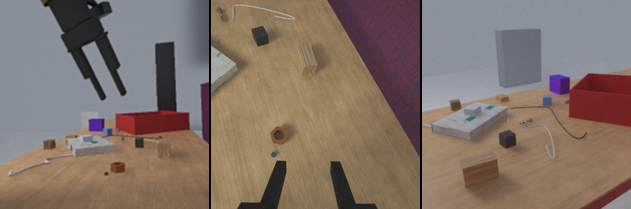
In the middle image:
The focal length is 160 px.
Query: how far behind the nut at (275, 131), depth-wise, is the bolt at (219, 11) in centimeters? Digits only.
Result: 9.0
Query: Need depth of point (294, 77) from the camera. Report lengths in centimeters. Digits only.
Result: 39.4
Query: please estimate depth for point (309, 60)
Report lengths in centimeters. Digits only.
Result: 36.8
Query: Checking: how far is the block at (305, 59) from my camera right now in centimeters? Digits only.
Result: 36.7
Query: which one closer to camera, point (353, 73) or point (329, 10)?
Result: point (353, 73)
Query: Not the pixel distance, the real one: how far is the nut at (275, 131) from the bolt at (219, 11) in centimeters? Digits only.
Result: 35.3
